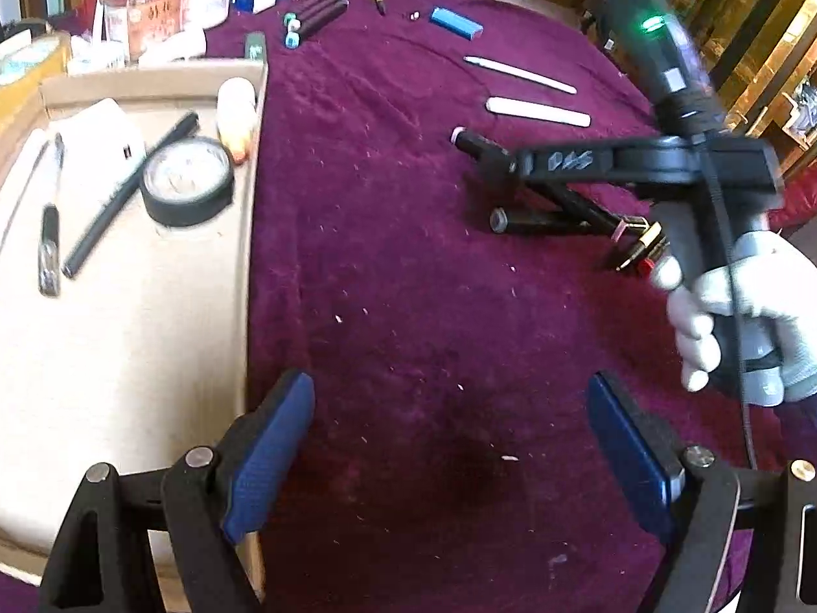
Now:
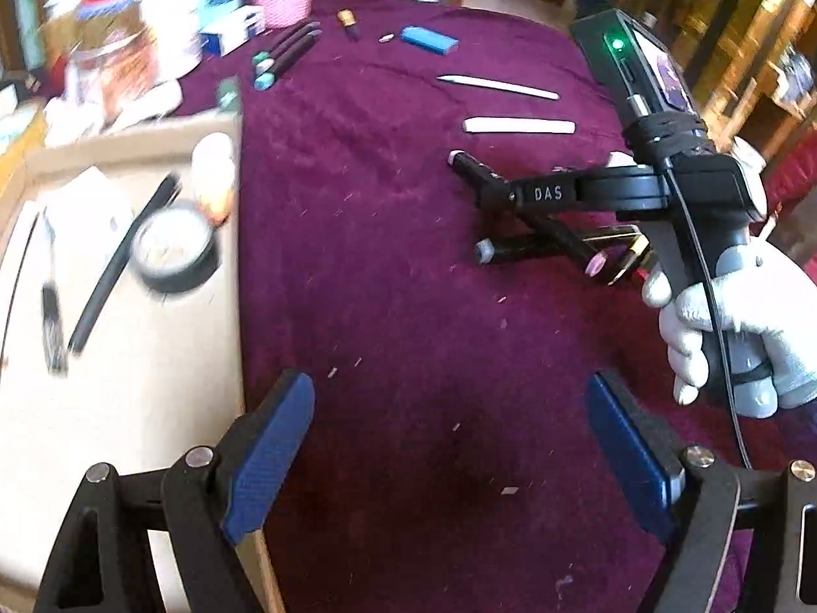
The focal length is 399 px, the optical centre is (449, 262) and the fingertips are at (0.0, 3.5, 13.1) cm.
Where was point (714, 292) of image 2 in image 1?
[732, 274]
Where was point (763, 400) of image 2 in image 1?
[770, 389]
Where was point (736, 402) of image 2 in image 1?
[745, 388]
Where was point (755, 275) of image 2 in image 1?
[770, 262]
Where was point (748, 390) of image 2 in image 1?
[757, 378]
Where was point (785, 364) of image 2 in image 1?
[795, 353]
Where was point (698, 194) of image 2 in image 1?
[724, 173]
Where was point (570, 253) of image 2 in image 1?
[585, 230]
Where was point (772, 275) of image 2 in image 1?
[787, 264]
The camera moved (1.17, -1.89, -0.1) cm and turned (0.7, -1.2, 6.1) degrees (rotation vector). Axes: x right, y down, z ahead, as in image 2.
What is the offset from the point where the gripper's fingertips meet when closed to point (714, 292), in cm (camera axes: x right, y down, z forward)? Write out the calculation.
In image 1: (732, 274)
Lens distortion: too large to triangulate
Depth by eye ≈ 14.9 cm
Right of the camera ≈ 11.8 cm
Down from the camera ≈ 1.3 cm
Offset = (right, down, depth) − fingertips = (11.8, 1.3, 14.9) − (0.0, 3.5, 13.1) = (11.8, -2.2, 1.8) cm
Would the fingertips close on that exact spot? no
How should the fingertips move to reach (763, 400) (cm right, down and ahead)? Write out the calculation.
In image 1: (770, 389)
Lens distortion: too large to triangulate
Depth by eye ≈ 14.6 cm
Right of the camera ≈ 15.9 cm
Down from the camera ≈ 6.9 cm
Offset = (right, down, depth) − fingertips = (15.9, 6.9, 14.6) − (0.0, 3.5, 13.1) = (15.9, 3.4, 1.5) cm
Would the fingertips close on that exact spot? no
